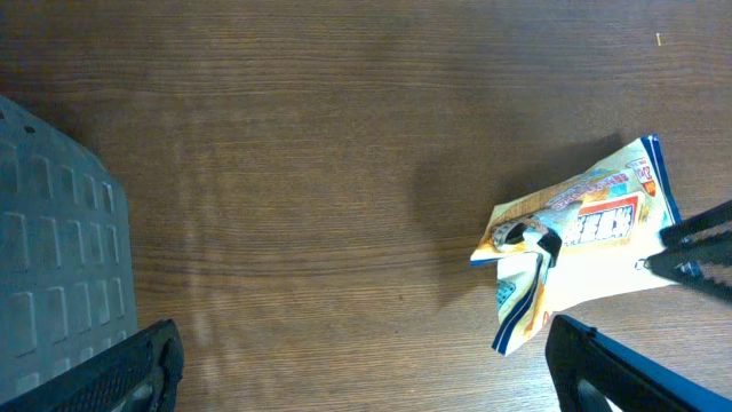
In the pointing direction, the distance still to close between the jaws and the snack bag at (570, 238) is 7.0 in.
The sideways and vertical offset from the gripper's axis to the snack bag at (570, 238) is 6.2 in to the right and 3.0 in down.
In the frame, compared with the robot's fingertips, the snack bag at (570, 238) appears higher.
